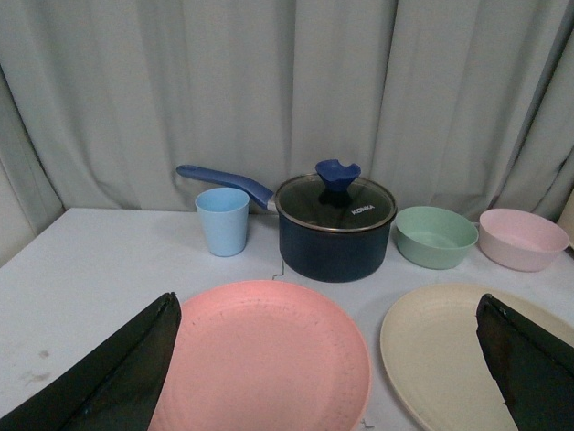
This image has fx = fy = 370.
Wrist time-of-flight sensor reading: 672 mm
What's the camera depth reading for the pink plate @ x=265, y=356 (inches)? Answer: 15.5
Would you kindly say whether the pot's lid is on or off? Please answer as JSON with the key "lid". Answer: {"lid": "on"}
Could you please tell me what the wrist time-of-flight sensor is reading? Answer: The wrist time-of-flight sensor is reading 672 mm.
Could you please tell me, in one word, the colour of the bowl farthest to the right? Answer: Pink
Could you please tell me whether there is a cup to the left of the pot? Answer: Yes, there is.
